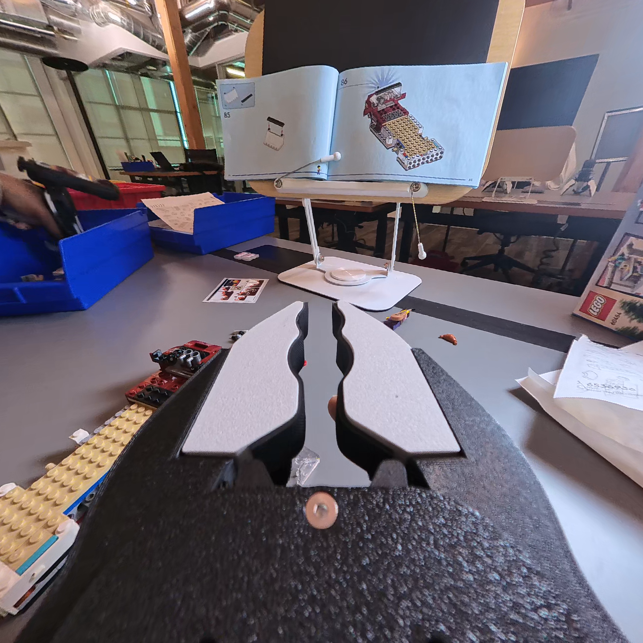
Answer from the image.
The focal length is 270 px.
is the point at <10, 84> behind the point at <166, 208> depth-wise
Yes

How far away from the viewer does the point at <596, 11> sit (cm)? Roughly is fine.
407 cm

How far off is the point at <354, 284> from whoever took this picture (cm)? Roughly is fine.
46 cm

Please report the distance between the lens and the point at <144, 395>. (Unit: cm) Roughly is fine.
22 cm

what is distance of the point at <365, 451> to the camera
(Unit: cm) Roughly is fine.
7 cm

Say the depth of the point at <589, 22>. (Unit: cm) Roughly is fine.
415 cm

